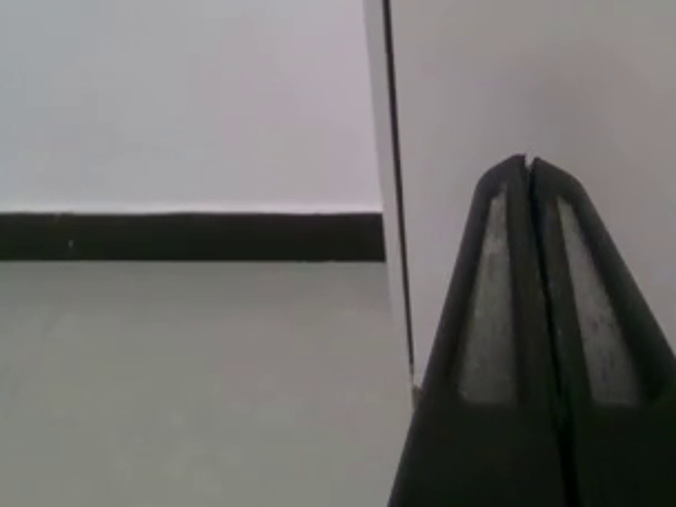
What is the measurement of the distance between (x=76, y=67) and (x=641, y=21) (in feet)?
1.945

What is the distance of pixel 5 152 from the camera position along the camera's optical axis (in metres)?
0.864

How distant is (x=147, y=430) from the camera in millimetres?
798

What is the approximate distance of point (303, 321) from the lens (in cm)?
85.8

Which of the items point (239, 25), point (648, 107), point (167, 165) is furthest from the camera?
point (167, 165)

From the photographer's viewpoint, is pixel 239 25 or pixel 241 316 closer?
pixel 239 25

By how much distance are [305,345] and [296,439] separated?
0.112 meters

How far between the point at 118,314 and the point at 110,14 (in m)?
0.347

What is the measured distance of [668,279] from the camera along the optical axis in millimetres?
488

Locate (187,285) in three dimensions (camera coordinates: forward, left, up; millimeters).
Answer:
(916, 173, -37)

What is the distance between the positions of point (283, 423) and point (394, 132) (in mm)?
446

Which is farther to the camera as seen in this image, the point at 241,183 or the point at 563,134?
the point at 241,183

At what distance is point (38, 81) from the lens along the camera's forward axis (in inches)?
31.13

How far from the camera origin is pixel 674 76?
0.374 metres

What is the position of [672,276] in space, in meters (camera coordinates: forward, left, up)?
(0.486, -0.236, -0.017)

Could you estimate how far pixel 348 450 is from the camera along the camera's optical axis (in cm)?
74.9

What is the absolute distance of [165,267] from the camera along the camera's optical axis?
94.1 cm

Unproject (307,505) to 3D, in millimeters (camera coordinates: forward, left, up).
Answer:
(717, 25, -238)

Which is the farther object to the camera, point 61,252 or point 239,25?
point 61,252

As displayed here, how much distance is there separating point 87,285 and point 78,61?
0.288 meters

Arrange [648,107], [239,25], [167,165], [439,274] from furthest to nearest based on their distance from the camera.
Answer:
[167,165], [239,25], [439,274], [648,107]

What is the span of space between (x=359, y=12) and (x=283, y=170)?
0.215 m

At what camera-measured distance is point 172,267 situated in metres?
0.939
